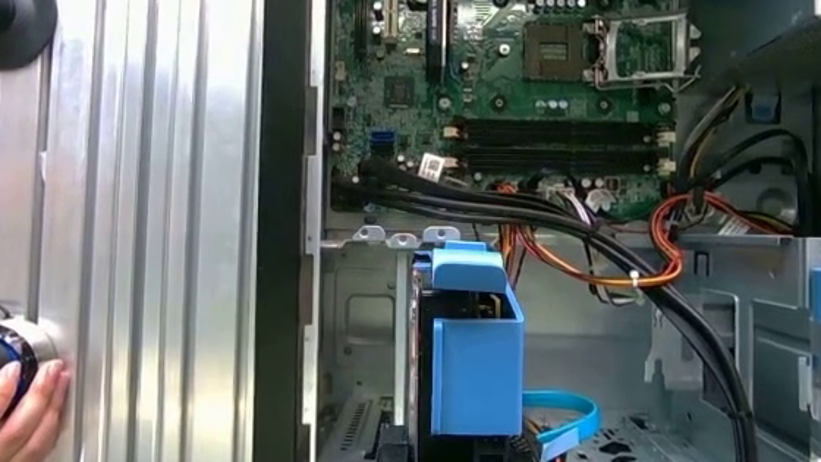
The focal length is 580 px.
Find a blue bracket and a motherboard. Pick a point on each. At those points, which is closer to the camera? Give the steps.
Blue bracket: pixel (475, 351), depth ≈ 12.6 cm
Motherboard: pixel (515, 38), depth ≈ 41.6 cm
Comparison: 12.6 < 41.6
Closer to the camera: blue bracket
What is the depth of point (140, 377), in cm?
42.6
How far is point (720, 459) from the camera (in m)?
0.342
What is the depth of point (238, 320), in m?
0.424
